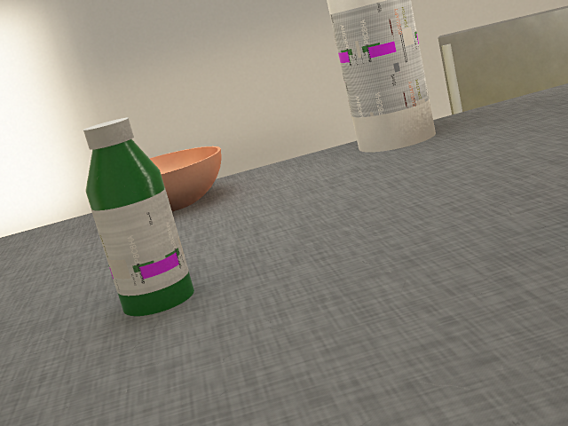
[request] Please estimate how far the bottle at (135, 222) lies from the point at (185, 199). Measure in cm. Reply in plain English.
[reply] Looks like 28.3 centimeters.
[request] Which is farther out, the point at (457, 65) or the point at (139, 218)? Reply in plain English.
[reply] It would be the point at (457, 65).
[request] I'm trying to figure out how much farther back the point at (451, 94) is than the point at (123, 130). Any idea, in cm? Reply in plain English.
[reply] Around 184.8 centimeters deeper.
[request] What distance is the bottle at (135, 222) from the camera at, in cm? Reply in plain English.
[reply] Estimated at 45.8 centimeters.
